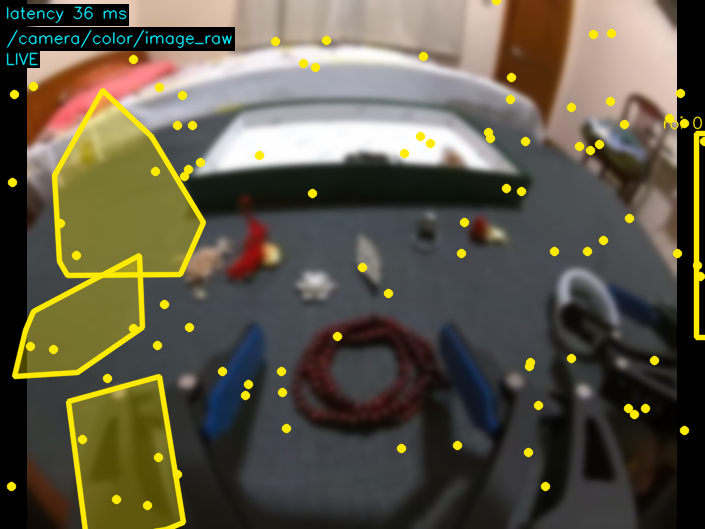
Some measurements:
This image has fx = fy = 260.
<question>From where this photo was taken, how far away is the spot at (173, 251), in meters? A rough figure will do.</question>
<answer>0.17</answer>
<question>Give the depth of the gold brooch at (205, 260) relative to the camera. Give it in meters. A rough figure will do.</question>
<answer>0.16</answer>
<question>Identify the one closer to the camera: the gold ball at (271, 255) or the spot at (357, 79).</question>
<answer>gold ball at (271, 255)</answer>
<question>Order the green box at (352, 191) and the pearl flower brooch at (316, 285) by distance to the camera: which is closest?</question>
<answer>pearl flower brooch</answer>
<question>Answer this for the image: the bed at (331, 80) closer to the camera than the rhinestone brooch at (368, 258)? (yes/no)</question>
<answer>no</answer>
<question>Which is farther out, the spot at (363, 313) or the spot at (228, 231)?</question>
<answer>spot at (228, 231)</answer>
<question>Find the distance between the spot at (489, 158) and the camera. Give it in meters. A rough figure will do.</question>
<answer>0.28</answer>
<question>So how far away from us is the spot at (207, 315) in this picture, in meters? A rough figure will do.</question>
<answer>0.14</answer>
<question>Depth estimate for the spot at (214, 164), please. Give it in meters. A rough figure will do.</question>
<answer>0.24</answer>
